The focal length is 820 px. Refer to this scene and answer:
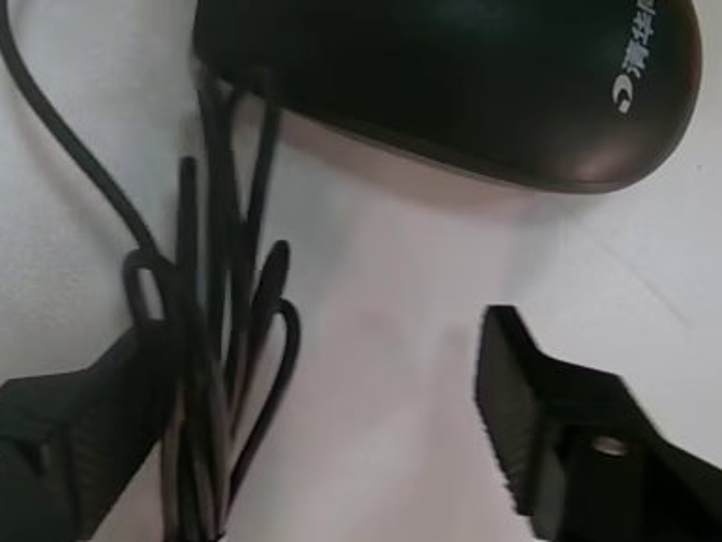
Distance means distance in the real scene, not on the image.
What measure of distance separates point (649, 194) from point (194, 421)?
117mm

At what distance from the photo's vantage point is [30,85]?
15.4cm

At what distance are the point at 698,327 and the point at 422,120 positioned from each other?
86 millimetres

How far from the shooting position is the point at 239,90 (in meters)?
0.167

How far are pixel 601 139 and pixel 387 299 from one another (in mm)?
53

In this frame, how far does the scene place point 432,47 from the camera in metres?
0.160

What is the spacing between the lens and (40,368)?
15.4 centimetres

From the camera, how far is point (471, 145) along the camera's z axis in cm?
16.5

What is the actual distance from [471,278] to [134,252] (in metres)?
0.073

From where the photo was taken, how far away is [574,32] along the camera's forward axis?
16.3 centimetres

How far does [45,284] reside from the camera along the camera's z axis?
0.154m

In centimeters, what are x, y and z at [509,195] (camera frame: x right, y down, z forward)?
(3.2, -1.6, 18.7)

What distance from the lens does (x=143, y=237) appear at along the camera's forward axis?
6.23 inches

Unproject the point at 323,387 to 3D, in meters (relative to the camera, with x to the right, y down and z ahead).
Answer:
(-0.008, 0.024, 0.171)

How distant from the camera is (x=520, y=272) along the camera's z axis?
185mm

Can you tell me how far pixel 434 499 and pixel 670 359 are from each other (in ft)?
0.214

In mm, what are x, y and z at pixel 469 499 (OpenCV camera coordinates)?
(23, 50, 179)

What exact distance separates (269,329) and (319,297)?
1.3 cm
